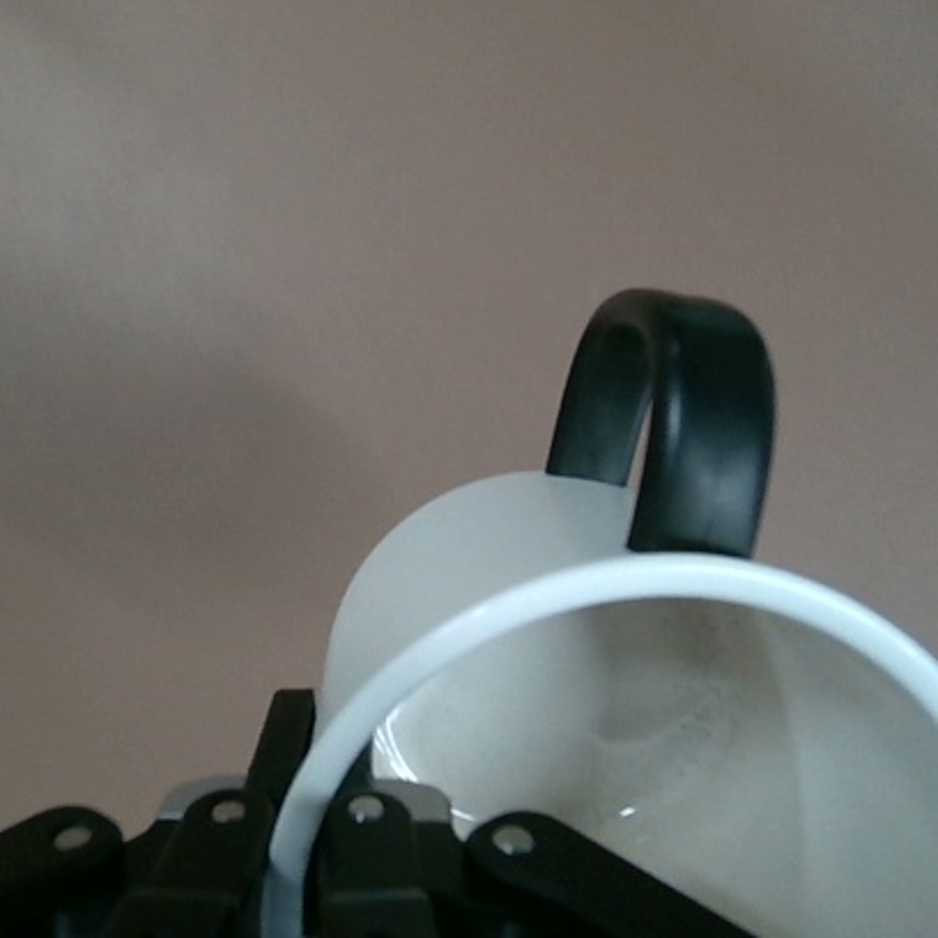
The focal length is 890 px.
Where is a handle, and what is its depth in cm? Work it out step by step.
Pixel: (686, 352)
Edges: (641, 551), (692, 296)
Span in pixels = √((692 - 641)² + (551 - 296)²) = 260 px
Physical span ≈ 3.4 cm
Distance from the camera = focal length · physical span / span in pixels = 890 · 3.4 / 260 = 11.6 cm
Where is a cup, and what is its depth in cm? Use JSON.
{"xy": [564, 644], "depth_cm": 17.8}
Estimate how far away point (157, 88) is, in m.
0.409
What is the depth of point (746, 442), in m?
0.105
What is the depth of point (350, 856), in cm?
10.7
